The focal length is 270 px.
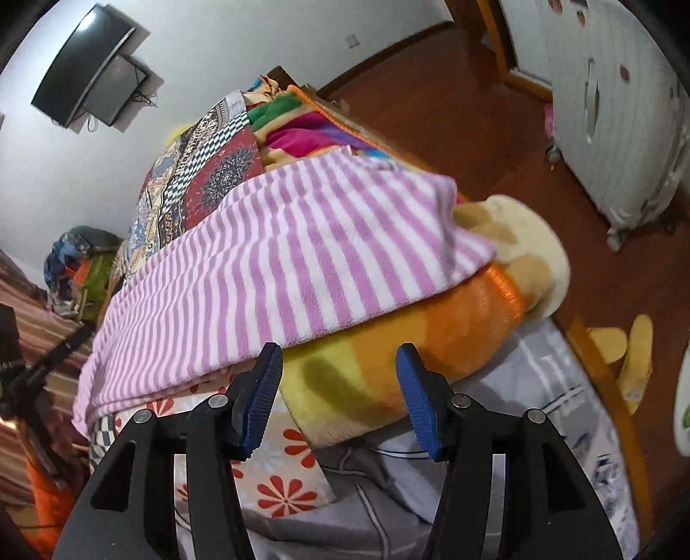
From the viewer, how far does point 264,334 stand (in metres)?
0.138

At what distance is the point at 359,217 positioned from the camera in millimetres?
162

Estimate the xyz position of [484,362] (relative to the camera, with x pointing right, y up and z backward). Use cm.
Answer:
(8.1, -4.2, -12.6)

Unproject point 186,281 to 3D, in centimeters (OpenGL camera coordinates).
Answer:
(-13.3, 0.4, -20.8)

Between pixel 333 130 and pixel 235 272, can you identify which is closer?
pixel 235 272

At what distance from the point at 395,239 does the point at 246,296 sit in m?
0.096

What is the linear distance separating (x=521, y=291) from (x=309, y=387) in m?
0.129

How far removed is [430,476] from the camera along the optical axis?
13.9cm

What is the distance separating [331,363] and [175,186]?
54.0 centimetres

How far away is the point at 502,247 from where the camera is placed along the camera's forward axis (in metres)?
0.164

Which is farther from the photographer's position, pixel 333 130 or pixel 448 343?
pixel 333 130

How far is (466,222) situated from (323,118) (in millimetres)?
340

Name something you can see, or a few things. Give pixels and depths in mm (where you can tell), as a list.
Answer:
- wooden floor [453, 108]: 851 mm
- white suitcase [625, 108]

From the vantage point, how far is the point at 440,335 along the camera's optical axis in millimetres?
122

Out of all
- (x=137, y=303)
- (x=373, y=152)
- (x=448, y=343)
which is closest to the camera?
(x=448, y=343)

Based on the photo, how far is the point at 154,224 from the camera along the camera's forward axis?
17.39 inches

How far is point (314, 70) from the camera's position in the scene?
128.5 centimetres

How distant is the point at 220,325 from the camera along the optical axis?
0.509 feet
